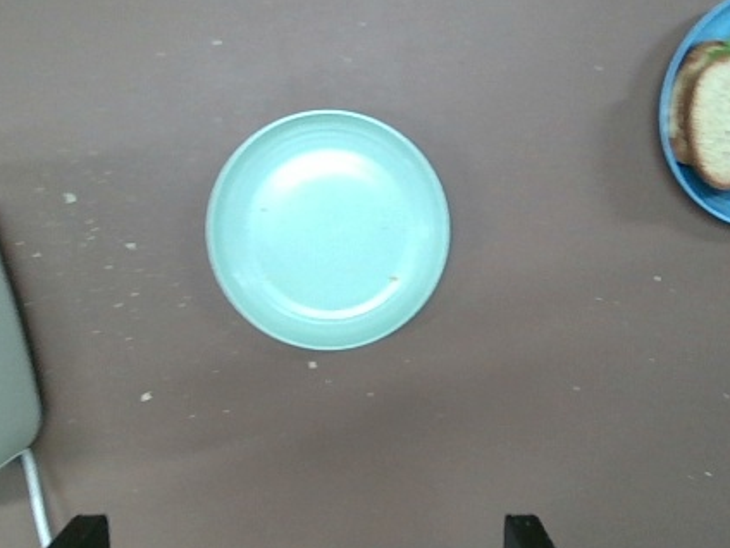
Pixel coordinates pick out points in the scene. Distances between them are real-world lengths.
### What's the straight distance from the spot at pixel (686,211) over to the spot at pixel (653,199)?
I'd say 3.1 centimeters.

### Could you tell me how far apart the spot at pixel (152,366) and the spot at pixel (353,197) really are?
About 23.1 centimeters.

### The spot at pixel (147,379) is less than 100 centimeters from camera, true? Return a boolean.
true

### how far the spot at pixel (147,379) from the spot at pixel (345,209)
My estimate is 23.1 centimeters.

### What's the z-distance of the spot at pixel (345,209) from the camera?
I'd say 56.5 centimeters.

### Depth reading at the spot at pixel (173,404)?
I'd estimate 58.9 centimeters.

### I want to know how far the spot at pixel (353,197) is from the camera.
The camera is 56.3 centimeters from the spot at pixel (353,197).

